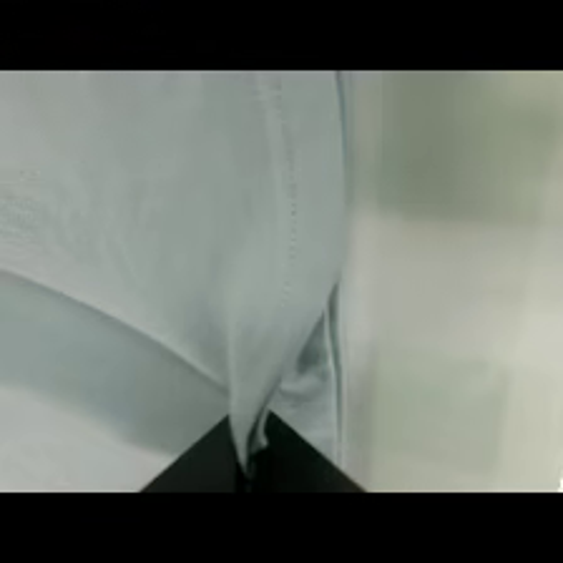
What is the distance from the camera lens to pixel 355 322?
0.602ft

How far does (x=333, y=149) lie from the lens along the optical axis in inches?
6.27

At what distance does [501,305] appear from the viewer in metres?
0.159

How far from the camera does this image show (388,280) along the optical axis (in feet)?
0.562

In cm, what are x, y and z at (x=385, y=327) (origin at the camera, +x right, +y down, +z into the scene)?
(4.4, 0.5, 17.9)

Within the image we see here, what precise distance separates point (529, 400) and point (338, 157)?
0.091m

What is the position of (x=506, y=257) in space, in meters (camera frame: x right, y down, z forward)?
(0.069, -0.015, 0.152)

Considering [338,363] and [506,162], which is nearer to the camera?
[506,162]

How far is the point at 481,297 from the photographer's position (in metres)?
0.160

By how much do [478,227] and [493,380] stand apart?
0.160 feet

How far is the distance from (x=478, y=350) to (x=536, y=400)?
0.072 ft

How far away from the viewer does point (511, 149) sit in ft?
0.460

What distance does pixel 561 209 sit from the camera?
0.142 metres

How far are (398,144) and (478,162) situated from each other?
20 mm

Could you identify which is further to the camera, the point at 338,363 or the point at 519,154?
the point at 338,363

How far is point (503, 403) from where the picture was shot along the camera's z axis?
17.4cm

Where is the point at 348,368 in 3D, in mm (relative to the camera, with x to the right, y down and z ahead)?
(35, 19, 193)

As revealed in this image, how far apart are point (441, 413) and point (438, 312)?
37 mm

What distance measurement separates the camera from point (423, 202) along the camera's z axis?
156 millimetres
